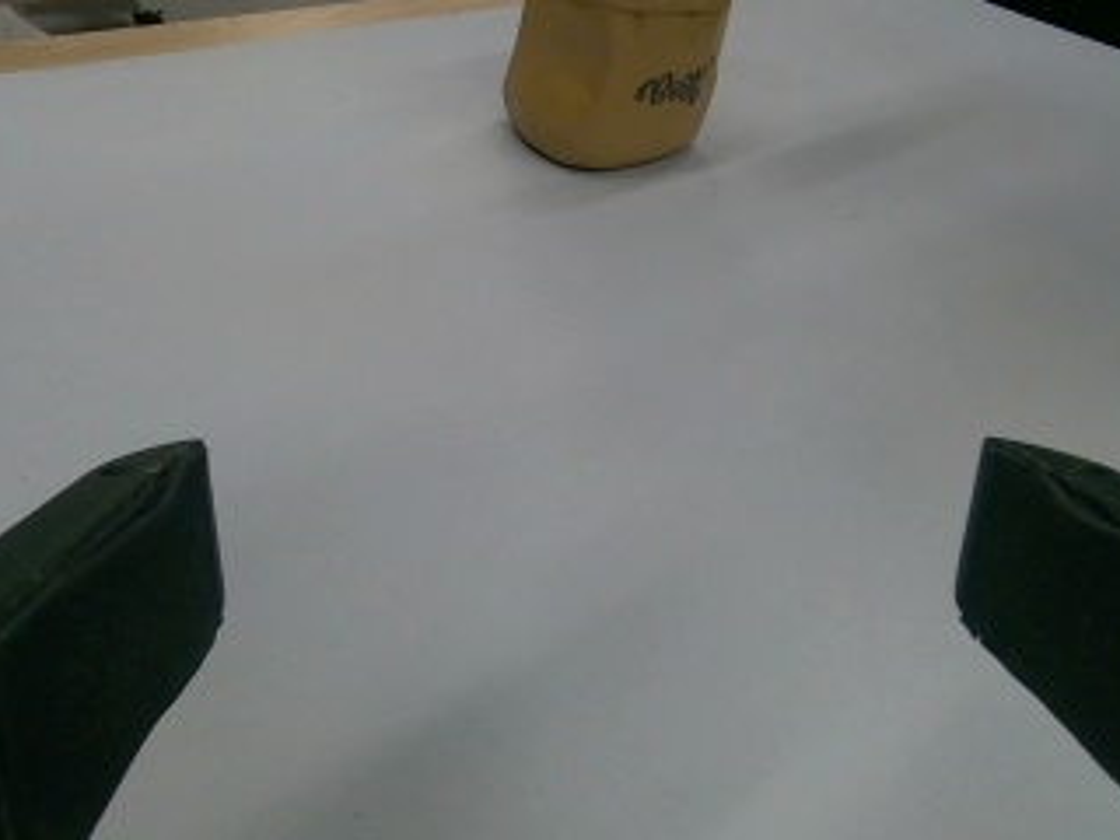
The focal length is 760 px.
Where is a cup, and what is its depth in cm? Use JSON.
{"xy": [614, 82], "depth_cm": 27.4}
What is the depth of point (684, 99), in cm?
29.2
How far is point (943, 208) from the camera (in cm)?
31.1
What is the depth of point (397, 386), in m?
0.204
